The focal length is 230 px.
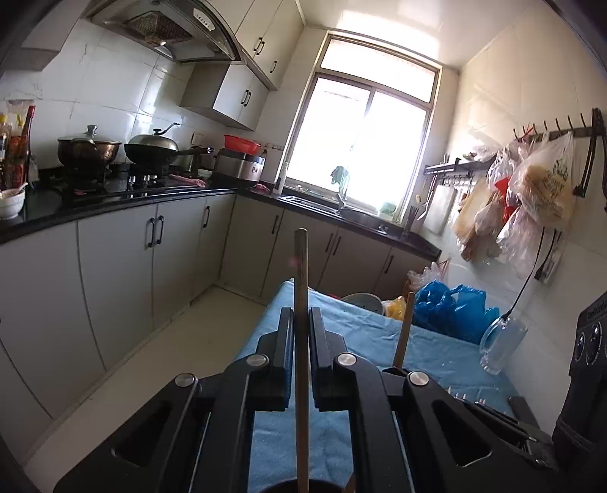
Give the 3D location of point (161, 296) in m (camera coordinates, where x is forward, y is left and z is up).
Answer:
(1.017, 0.709, -0.217)

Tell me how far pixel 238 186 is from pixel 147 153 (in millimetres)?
722

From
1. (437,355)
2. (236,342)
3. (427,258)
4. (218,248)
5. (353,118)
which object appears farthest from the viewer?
(353,118)

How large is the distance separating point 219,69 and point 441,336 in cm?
176.7

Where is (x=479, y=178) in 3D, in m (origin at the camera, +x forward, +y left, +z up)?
(0.989, -1.011, 0.429)

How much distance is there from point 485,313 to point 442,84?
2055 mm

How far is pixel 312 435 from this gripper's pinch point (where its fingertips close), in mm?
204

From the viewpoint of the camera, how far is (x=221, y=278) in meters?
1.708

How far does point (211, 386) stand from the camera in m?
0.069

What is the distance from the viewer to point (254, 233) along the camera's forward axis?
1553 millimetres

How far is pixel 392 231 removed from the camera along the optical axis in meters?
1.663

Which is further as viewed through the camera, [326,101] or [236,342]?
[326,101]

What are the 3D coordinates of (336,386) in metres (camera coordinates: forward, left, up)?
(0.070, -0.012, -0.046)

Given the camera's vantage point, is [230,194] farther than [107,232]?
Yes

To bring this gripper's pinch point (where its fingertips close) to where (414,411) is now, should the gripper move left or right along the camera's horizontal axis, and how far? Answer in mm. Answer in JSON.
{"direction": "right", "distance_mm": 34}

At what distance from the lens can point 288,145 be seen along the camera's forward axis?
1.919 metres

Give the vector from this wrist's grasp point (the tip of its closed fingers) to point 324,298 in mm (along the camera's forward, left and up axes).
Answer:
(432, -57, -75)

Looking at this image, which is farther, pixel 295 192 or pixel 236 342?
pixel 295 192

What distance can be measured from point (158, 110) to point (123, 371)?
1461 mm

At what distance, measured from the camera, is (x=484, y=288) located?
0.797 meters

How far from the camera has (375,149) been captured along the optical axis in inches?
72.31

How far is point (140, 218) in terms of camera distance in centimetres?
71.2

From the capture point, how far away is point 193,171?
1466 mm

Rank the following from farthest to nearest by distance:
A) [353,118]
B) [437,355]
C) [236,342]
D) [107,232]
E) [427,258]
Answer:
[353,118] → [427,258] → [236,342] → [107,232] → [437,355]

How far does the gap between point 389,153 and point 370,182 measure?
1.074 ft

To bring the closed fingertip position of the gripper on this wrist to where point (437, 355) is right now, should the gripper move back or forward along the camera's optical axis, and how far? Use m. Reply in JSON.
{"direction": "forward", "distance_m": 0.319}

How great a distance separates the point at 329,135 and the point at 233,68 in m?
1.047
